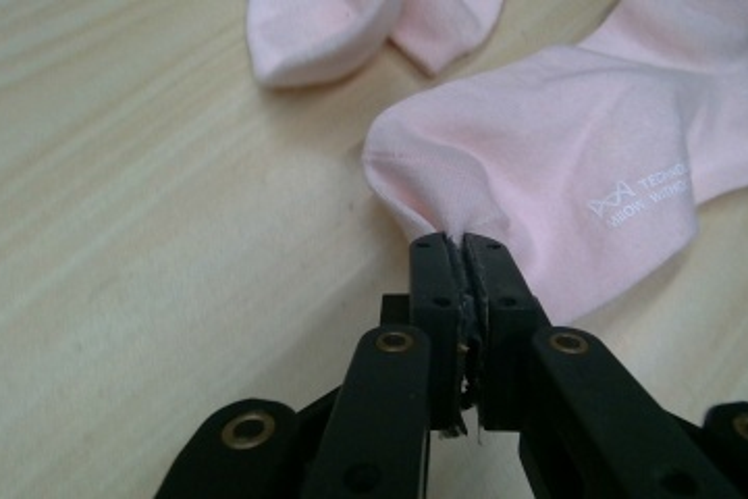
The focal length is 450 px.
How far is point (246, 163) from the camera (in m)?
0.133
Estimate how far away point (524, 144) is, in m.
0.126
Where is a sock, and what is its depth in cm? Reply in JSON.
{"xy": [559, 154], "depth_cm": 12.6}
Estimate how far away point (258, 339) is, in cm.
11.6
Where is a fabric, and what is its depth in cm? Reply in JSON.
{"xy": [316, 38], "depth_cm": 14.5}
